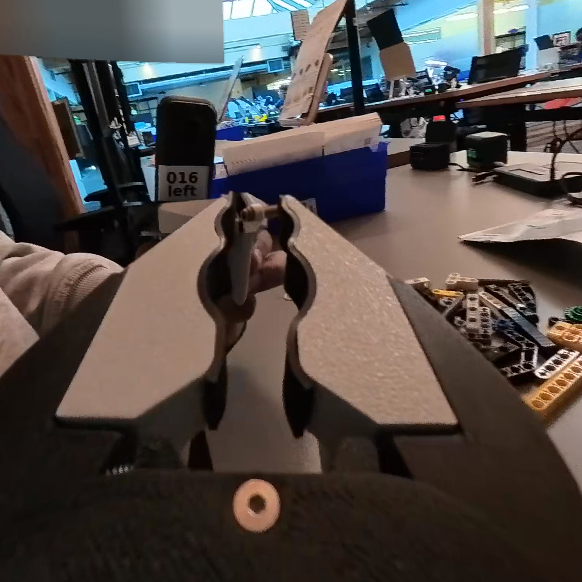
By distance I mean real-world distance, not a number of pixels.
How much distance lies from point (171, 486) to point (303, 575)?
0.019m

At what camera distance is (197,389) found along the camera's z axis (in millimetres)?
71

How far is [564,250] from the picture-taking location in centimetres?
39.7

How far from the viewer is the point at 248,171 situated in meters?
0.524

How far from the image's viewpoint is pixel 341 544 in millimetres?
52

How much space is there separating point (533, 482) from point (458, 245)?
422mm

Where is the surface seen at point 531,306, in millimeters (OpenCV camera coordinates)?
(174, 6, 313)

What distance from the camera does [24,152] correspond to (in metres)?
1.165

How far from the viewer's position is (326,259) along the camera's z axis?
101mm

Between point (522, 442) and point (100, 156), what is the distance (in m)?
0.939

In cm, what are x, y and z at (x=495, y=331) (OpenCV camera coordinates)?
(14.0, 2.3, 29.8)

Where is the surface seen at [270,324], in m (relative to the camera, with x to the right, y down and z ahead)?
(-0.021, 0.025, 0.357)

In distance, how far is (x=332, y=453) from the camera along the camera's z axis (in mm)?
86

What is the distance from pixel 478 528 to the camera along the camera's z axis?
0.055 meters

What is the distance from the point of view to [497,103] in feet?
6.551

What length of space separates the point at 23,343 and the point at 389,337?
0.819 feet
